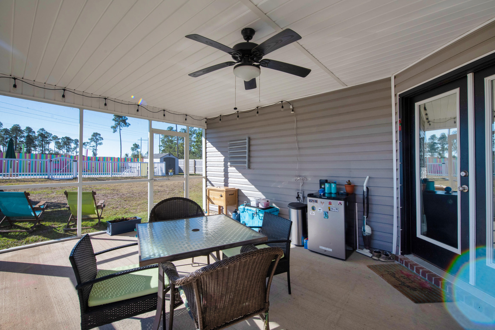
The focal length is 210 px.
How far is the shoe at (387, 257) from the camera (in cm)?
282.0
